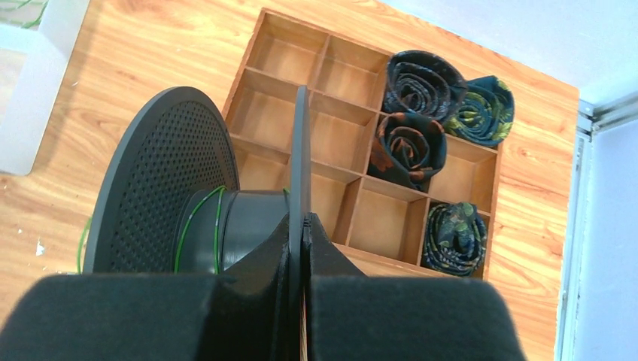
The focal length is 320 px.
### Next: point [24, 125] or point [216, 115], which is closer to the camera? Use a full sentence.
In the comparison between point [24, 125] and point [216, 115], the closer to the camera is point [216, 115].

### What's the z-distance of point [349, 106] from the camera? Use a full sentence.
The range from the camera to point [349, 106] is 396mm.

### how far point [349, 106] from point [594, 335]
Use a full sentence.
Measured point to point, point [349, 106] and point [594, 335] are 484mm apart.

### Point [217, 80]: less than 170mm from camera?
Nope

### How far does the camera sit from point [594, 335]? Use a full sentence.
Point [594, 335] is at a depth of 464mm.

